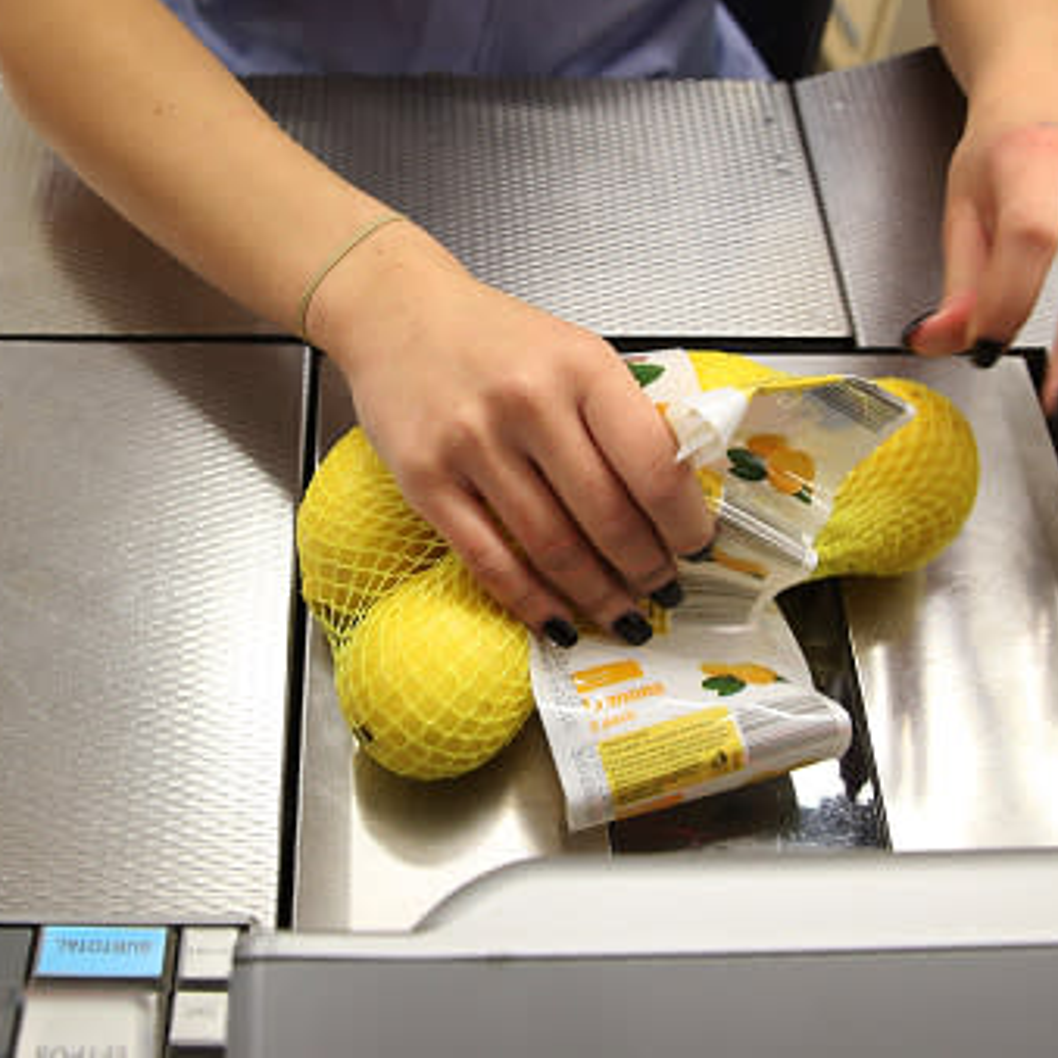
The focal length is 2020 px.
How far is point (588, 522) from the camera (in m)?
0.753
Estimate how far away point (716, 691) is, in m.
0.749
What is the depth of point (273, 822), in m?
0.755
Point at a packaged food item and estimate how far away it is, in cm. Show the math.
Position in the image: (766, 544)
Edge pixels: (335, 656), (972, 450)
Size in the image = √((972 − 335)² + (656 − 450)²) = 669 px
Physical size ≈ 25.0 cm
Distance from the camera = focal length × physical size / size in the image = 2020 × 25.0 / 669 = 75.5 cm
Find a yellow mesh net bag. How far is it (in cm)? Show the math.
Position in the image: (479, 650)
Edge pixels: (329, 644), (978, 457)
Size in the image = √((978 − 329)² + (644 − 457)²) = 675 px
Physical size ≈ 25.9 cm
Distance from the camera = focal length × physical size / size in the image = 2020 × 25.9 / 675 = 77.5 cm
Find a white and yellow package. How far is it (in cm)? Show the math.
Position in the image: (725, 613)
Edge pixels: (613, 819), (825, 376)
Size in the image = √((825 − 613)² + (819 − 376)²) = 491 px
Physical size ≈ 18.1 cm
Distance from the camera = focal length × physical size / size in the image = 2020 × 18.1 / 491 = 74.5 cm
